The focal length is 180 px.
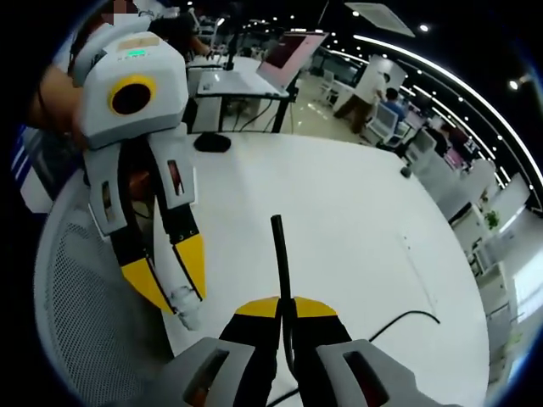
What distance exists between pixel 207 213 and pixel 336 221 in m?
0.284

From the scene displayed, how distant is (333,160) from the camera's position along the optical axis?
58.6 cm

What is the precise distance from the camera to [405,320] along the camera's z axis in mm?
283

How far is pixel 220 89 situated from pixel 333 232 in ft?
1.567

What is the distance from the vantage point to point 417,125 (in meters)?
2.316

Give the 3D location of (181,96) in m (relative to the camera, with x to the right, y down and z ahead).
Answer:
(-0.062, -0.074, 0.086)

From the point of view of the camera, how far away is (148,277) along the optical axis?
0.090 metres

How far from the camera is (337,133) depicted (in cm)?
274.2

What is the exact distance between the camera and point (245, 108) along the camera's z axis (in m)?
1.920

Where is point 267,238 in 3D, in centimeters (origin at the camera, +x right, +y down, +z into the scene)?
(-2.1, 5.2, 32.7)

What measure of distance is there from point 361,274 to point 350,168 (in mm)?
395

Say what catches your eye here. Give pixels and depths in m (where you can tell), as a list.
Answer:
- gland [182,300]: 0.101 m
- cable [280,254]

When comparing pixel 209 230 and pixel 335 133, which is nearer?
pixel 209 230

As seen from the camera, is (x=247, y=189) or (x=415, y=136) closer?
(x=247, y=189)

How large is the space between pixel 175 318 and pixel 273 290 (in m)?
0.164

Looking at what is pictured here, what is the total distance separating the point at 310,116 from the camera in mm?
2909

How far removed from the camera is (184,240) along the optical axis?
0.112 m

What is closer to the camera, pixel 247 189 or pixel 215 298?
pixel 215 298
